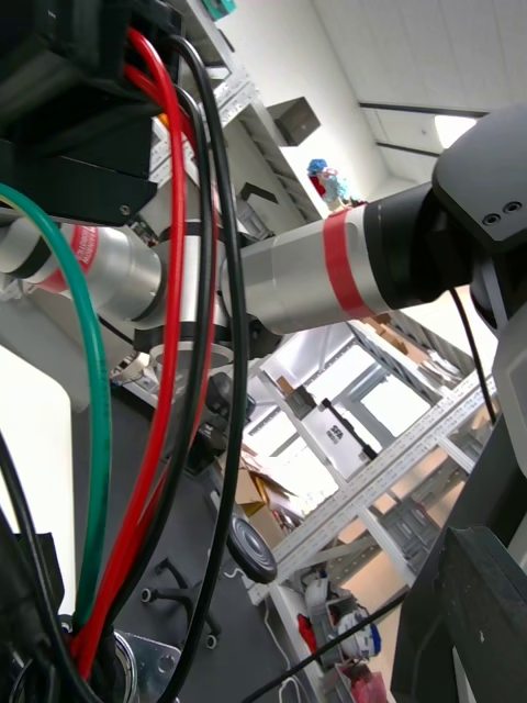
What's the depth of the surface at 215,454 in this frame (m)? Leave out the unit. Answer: 2.77
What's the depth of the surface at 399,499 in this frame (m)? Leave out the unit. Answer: 2.52
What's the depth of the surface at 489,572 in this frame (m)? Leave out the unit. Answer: 0.09
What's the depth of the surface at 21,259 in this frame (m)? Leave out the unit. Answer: 0.30
